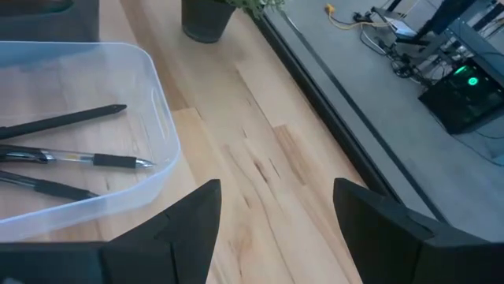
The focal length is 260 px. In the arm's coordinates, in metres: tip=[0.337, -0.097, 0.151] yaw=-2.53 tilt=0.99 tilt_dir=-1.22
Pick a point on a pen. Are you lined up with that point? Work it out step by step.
Pen: at (12, 153)
Going straight down, the gripper lands at: (199, 255)
Gap right in the image ≈ -0.175 m
Gap up in the image ≈ 0.071 m
Image right, in the arm's axes = (cos(yaw), sin(yaw)) = (cos(-2.53), sin(-2.53)) = (-0.819, -0.574)
Image up, in the arm's axes = (-sin(yaw), cos(yaw)) = (0.574, -0.819)
Move = gap right × image right + gap up × image up = -0.175 × (-0.819, -0.574) + 0.071 × (0.574, -0.819) = (0.184, 0.042) m
Target = tip + move = (0.337, -0.097) + (0.184, 0.042) = (0.521, -0.055) m
Distance to move = √(0.184² + 0.042²) = 0.189 m
Lined up (within 0.02 m)? 0.189 ≥ 0.02, so no
